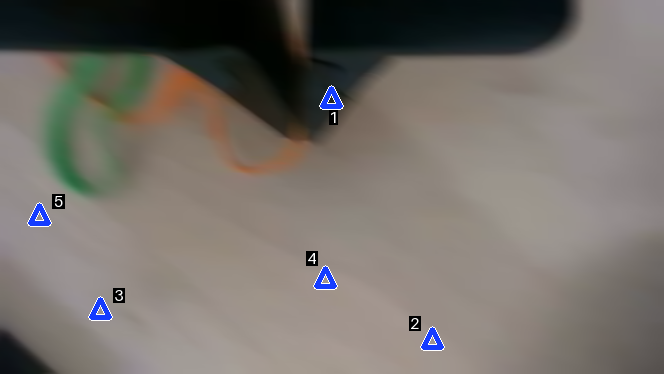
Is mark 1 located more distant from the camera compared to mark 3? Nope.
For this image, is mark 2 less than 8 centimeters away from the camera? Nope.
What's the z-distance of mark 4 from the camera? Mark 4 has a depth from the camera of 12.3 centimeters.
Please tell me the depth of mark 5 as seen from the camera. The distance from the camera to mark 5 comes out to 12.3 centimeters.
